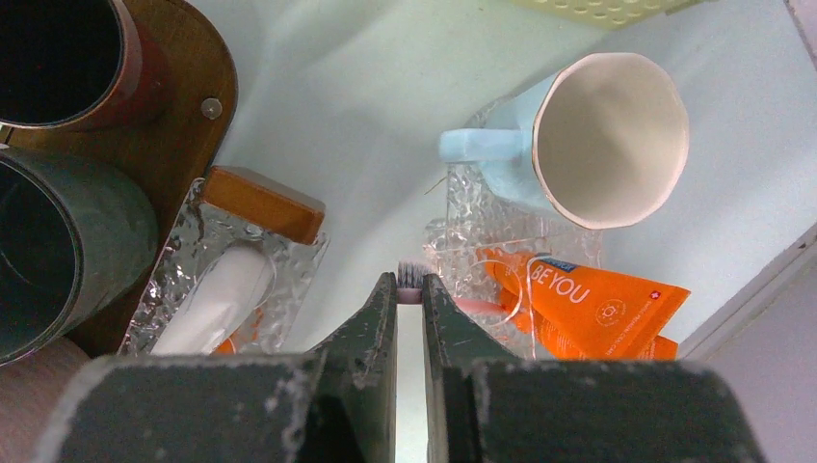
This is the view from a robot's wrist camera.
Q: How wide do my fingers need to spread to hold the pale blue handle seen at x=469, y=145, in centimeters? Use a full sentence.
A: Width-wise, the pale blue handle seen at x=469, y=145 comes in at 1.4 cm.
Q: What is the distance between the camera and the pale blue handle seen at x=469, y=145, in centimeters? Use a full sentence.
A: Measured from the camera, the pale blue handle seen at x=469, y=145 is 19.2 cm away.
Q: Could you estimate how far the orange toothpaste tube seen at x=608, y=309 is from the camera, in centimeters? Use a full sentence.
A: The orange toothpaste tube seen at x=608, y=309 sits 20.1 cm from the camera.
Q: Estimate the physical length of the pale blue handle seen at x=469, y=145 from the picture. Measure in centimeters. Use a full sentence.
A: The longest side of the pale blue handle seen at x=469, y=145 is approximately 3.9 cm.
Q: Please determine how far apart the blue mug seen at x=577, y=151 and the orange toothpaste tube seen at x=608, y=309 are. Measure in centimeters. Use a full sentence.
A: The real-world distance between the blue mug seen at x=577, y=151 and the orange toothpaste tube seen at x=608, y=309 is approximately 10.4 cm.
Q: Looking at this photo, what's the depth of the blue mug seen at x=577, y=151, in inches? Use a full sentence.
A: In camera coordinates, the blue mug seen at x=577, y=151 has a depth of 10.1 in.
